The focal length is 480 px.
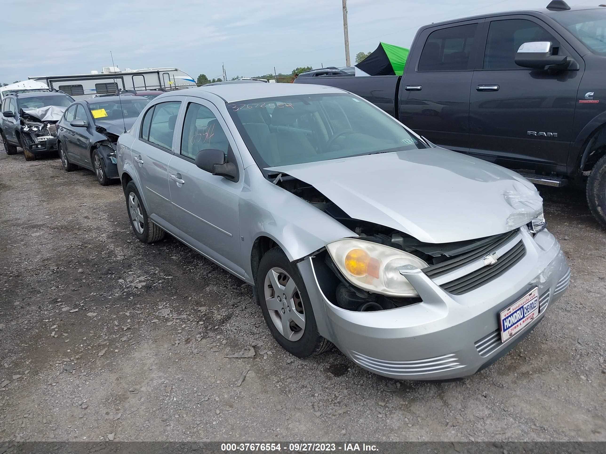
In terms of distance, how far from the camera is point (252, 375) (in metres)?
2.90

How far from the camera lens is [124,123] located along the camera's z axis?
8.95 m

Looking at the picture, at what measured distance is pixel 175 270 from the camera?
4.62 m

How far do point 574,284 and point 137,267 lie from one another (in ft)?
12.6

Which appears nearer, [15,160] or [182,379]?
[182,379]

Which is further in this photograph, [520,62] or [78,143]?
[78,143]

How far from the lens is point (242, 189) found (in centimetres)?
319

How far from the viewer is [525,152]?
15.8 feet

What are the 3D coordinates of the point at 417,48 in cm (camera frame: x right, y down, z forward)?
(137, -214, 578)

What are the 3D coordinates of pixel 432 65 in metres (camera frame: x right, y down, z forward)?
(1.50, -1.87, 5.61)

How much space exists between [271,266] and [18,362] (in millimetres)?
1872

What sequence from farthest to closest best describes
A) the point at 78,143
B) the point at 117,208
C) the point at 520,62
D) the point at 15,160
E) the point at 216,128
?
the point at 15,160 > the point at 78,143 > the point at 117,208 > the point at 520,62 > the point at 216,128

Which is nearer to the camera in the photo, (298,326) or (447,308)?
(447,308)

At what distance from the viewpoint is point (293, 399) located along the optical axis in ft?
8.74

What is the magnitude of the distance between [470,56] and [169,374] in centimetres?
442

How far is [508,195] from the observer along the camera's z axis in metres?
2.79

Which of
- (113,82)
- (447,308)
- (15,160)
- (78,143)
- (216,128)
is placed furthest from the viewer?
(113,82)

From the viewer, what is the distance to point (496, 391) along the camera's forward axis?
8.41 ft

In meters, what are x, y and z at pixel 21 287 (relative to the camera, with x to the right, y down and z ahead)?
(-2.61, 0.56, 4.49)

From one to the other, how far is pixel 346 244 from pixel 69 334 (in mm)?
2336

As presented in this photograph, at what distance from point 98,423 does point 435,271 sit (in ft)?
6.38

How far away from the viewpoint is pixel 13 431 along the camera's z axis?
2.58 meters

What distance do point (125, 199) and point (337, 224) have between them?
15.5ft
